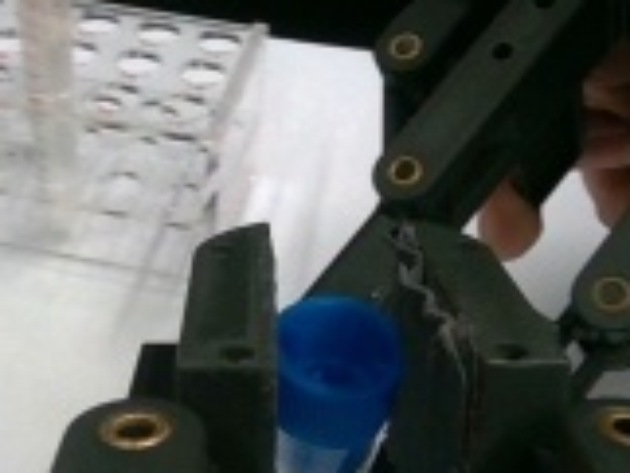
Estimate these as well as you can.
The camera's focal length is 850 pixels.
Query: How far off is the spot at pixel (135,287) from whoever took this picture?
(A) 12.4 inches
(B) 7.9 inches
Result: (A)
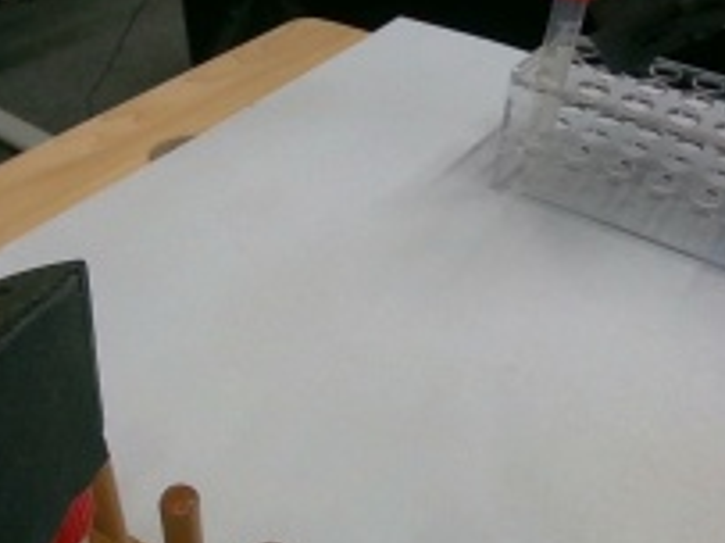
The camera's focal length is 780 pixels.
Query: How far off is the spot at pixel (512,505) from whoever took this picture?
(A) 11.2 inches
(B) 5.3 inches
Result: (A)
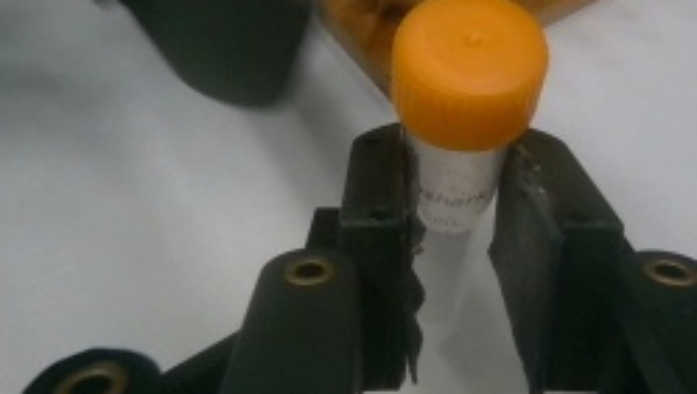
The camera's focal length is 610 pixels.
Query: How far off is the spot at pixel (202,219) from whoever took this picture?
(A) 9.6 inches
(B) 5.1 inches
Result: (A)
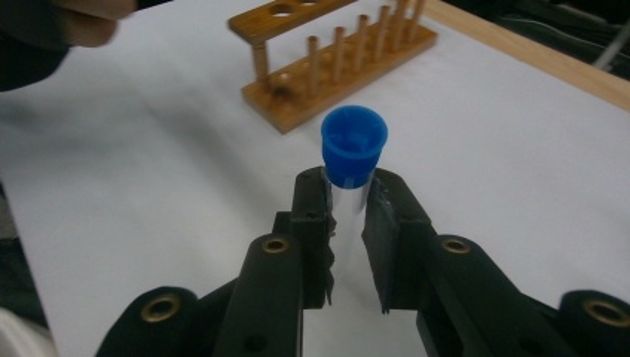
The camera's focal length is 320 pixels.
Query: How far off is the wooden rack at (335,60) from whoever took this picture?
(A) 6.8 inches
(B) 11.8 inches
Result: (B)
